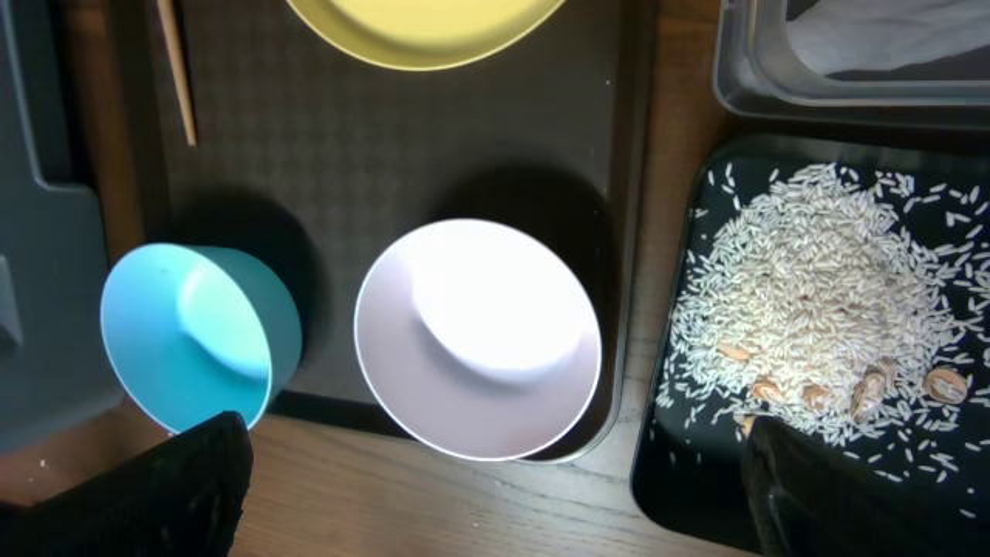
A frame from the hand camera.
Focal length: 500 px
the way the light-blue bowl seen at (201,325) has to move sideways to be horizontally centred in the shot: right.
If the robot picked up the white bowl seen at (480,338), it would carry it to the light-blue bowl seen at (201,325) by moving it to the left in the frame.
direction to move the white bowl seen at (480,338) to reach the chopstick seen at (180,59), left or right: left
